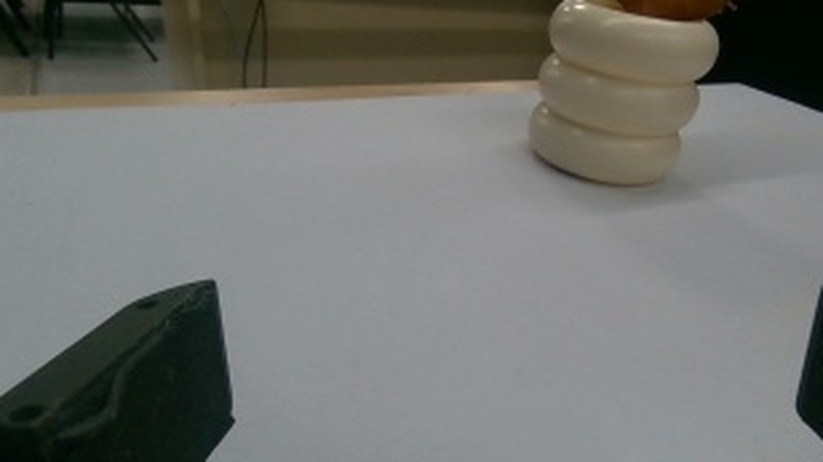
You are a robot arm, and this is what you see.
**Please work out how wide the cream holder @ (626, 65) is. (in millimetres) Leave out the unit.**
98

